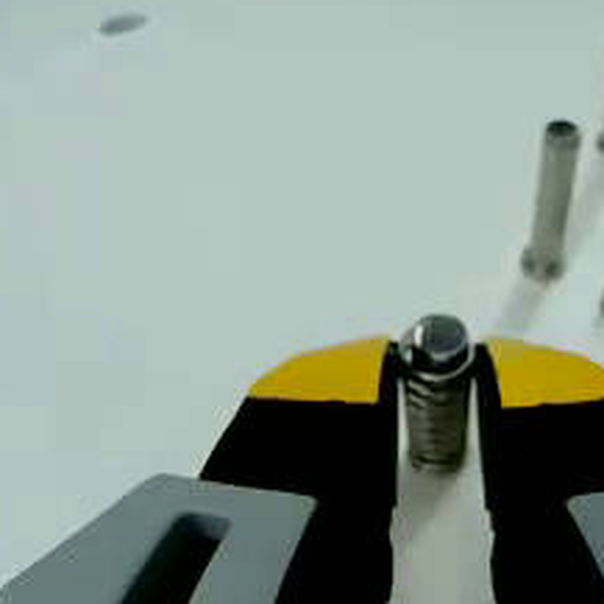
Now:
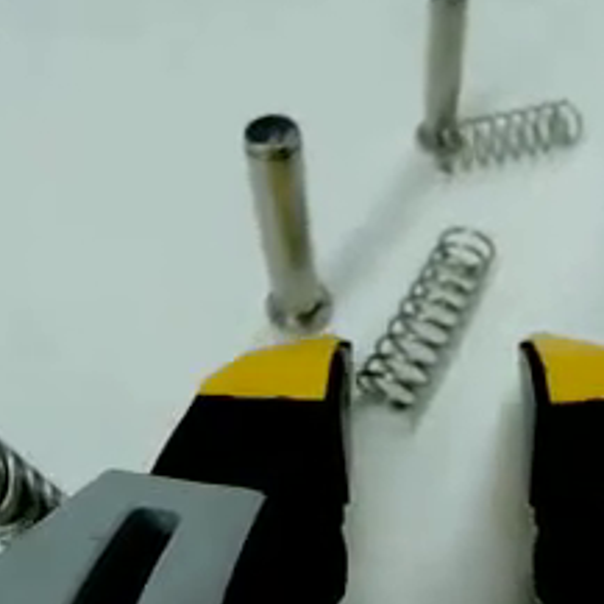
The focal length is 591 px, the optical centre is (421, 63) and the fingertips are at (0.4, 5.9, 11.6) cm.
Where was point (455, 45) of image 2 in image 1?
out of view
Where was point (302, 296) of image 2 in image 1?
[553, 250]
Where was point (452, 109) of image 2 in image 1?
out of view
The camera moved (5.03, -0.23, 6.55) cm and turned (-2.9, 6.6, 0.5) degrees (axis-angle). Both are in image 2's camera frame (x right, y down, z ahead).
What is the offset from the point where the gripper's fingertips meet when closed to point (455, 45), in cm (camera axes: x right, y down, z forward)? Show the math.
Same point in image 1: out of view, so can't triangulate
Estimated depth ≈ 18.3 cm
Right of the camera = (x - centre x) * depth / focal length = (455 - 421) * 18.3 / 591 = 1.1 cm
Down from the camera = (y - centre y) * depth / focal length = (45 - 63) * 18.3 / 591 = -0.6 cm
Offset = (right, down, depth) - fingertips = (1.1, -0.6, 18.3) - (0.4, 5.9, 11.6) = (0.7, -6.5, 6.7) cm
If I closed now, would that point be between the fingertips? no
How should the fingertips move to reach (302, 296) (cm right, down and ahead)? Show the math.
Same point in image 1: (553, 250)
Lens distortion: too large to triangulate
Estimated depth ≈ 13.0 cm
Right of the camera ≈ -2.8 cm
Down from the camera ≈ 5.5 cm
Offset = (right, down, depth) - fingertips = (-2.8, 5.5, 13.0) - (0.4, 5.9, 11.6) = (-3.2, -0.4, 1.4) cm
If I closed now, would that point be between the fingertips? maybe
